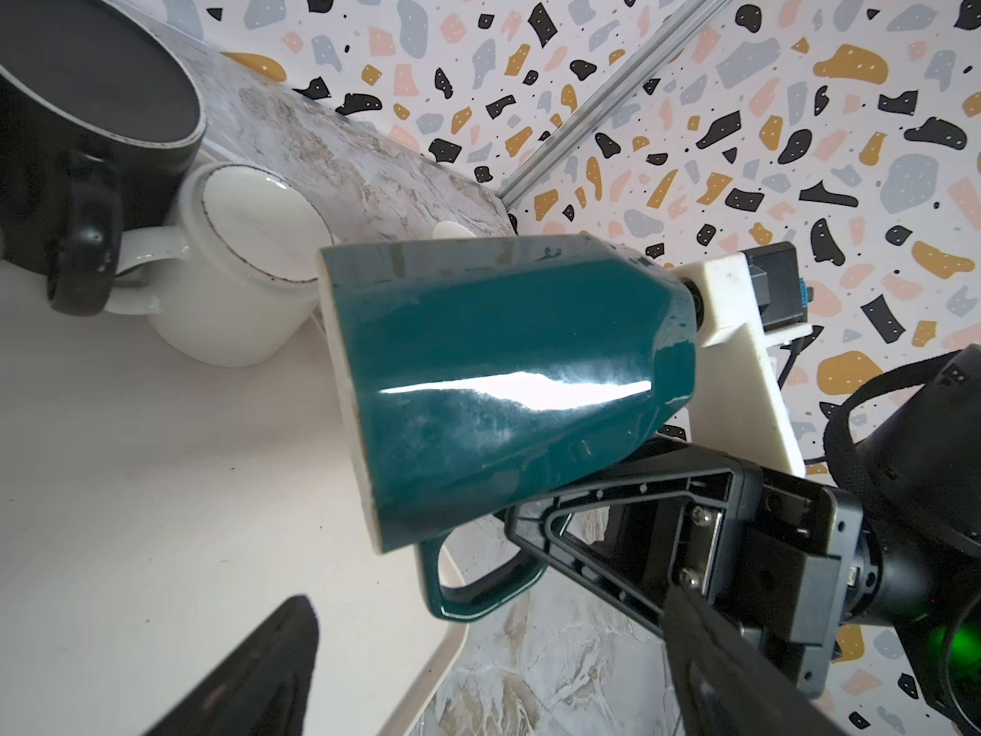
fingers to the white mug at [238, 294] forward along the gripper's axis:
13.7 centimeters.
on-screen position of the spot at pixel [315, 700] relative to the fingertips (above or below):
Below.
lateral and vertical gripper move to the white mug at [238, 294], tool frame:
12.4 centimeters left and 2.8 centimeters up.
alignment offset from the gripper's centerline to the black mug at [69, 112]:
15.7 centimeters left and 9.9 centimeters up.
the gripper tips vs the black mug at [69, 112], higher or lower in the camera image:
Lower.
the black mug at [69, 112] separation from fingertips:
22.0 centimeters.
